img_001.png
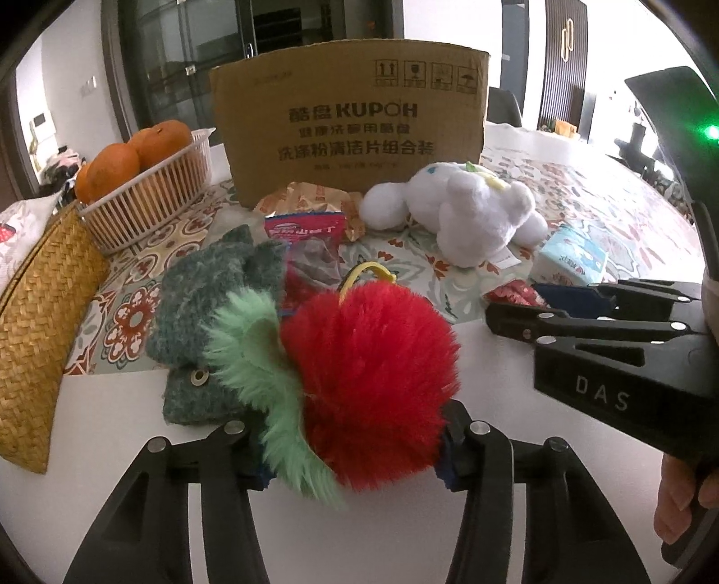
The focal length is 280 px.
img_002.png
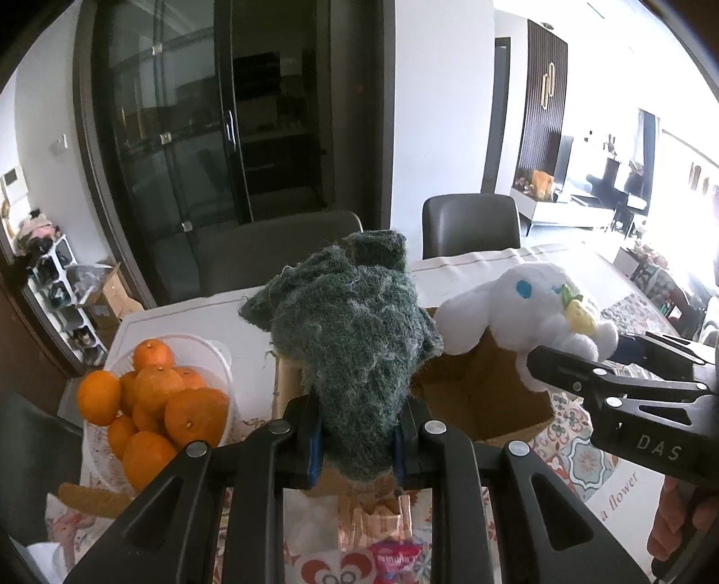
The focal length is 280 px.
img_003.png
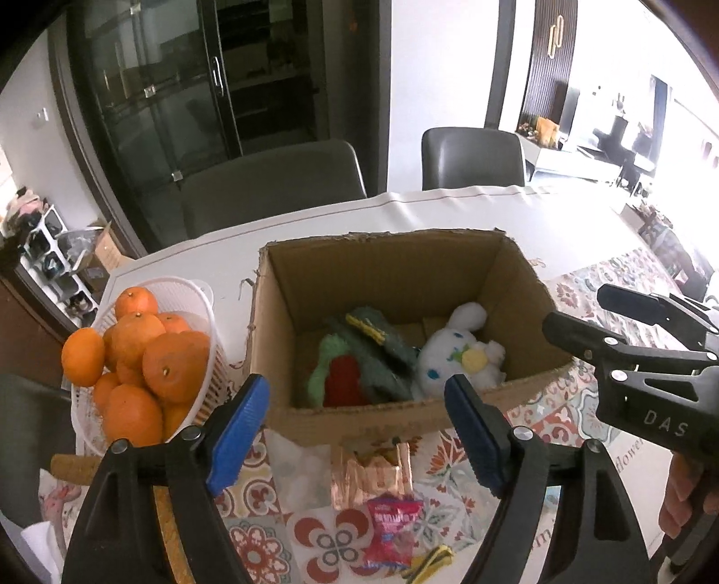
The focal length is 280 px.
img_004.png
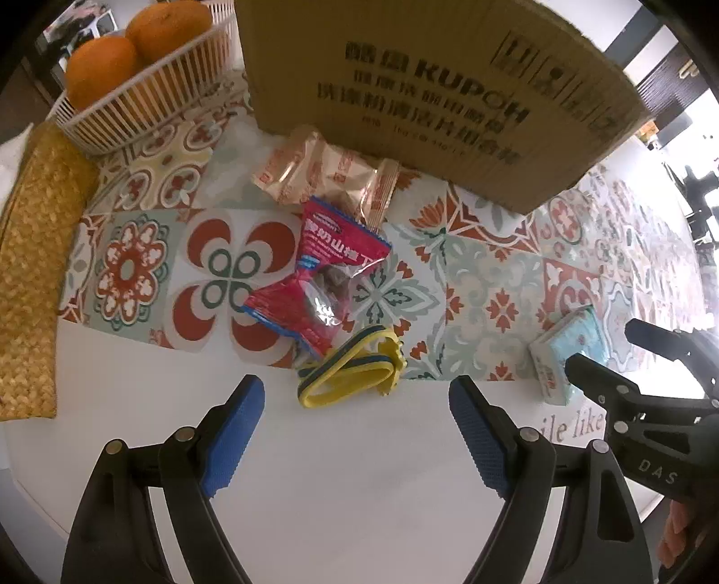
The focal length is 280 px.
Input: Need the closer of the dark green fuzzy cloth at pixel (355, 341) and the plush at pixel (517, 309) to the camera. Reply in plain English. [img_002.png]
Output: The dark green fuzzy cloth, by the look of it.
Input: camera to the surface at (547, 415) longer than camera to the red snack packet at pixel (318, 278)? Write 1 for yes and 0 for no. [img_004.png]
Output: 1
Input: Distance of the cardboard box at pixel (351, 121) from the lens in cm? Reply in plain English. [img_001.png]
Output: About 19.3 cm from the camera.
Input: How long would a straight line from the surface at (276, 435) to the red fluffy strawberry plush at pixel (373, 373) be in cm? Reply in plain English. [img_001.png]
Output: About 3.4 cm.
